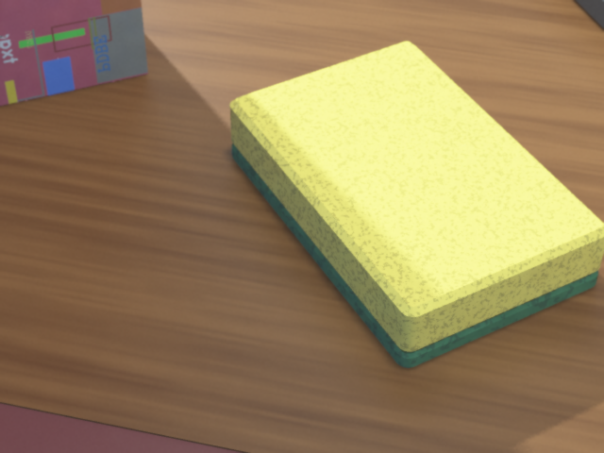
How far off is the sponge @ x=414, y=201 from whoever took this picture in metres? Answer in a sentence. Answer: The sponge @ x=414, y=201 lies at roughly 0.376 meters from the camera.
Given 0.3 meters, is the surface at x=430, y=191 nearer the camera than that? Answer: No
Estimate the real-world distance between the surface at x=318, y=427 and the sponge @ x=414, y=201. Measure in metres. Answer in a sentence. Answer: The segment joining the surface at x=318, y=427 and the sponge @ x=414, y=201 has a length of 0.075 meters.
Let me check the distance from the surface at x=523, y=144 to the surface at x=256, y=154. Measure in metres. Answer in a sentence. Answer: The vector from the surface at x=523, y=144 to the surface at x=256, y=154 has a length of 0.094 meters.
In three-dimensional space, how far apart are the surface at x=216, y=133 and the surface at x=394, y=102 in metres? Answer in a sentence. Answer: distance from the surface at x=216, y=133 to the surface at x=394, y=102 is roughly 0.065 meters
